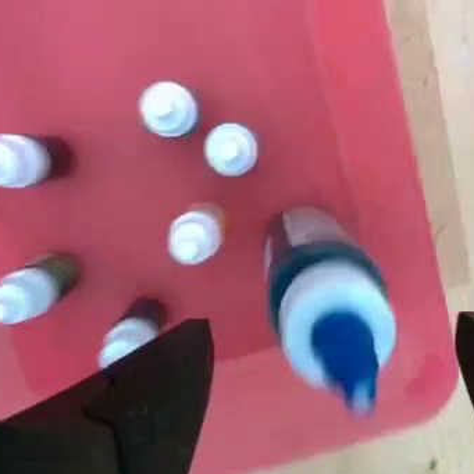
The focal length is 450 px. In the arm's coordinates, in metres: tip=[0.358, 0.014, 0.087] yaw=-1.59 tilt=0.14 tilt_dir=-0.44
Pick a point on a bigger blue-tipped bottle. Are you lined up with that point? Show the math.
Bigger blue-tipped bottle: at (327, 313)
Spot straight below the gripper: (337, 328)
Offset right in the image ≈ -0.003 m
Offset up in the image ≈ 0.004 m
Image right, in the arm's axes = (cos(yaw), sin(yaw)) = (cos(-1.59), sin(-1.59)) = (-0.019, -1.000)
Image up, in the arm's axes = (-sin(yaw), cos(yaw)) = (1.000, -0.019)
Move = offset right * image right + offset up * image up = -0.003 * (-0.019, -1.000) + 0.004 * (1.000, -0.019) = (0.004, 0.003) m
New position = tip + move = (0.358, 0.014) + (0.004, 0.003) = (0.362, 0.017) m
Length of the move = sqrt(0.004^2 + 0.003^2) = 0.005 m
Lined up (within 0.02 m)? 0.005 < 0.02, so yes
